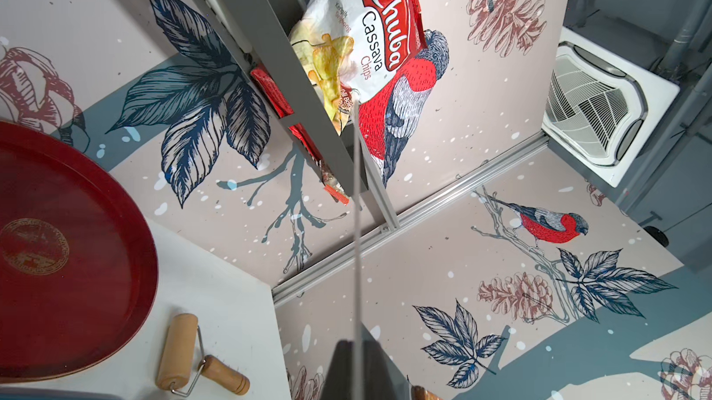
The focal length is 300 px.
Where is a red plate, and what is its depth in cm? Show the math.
Pixel: (53, 257)
Endpoints: (52, 137), (52, 377)
Size in the image = 377 − 137 = 240 px
True size ≈ 29.4 cm
Depth = focal length × true size ÷ size in the image = 300 × 29.4 ÷ 240 = 36.8 cm
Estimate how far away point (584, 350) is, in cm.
63.9
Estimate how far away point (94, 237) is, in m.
0.433
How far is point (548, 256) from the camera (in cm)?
75.3
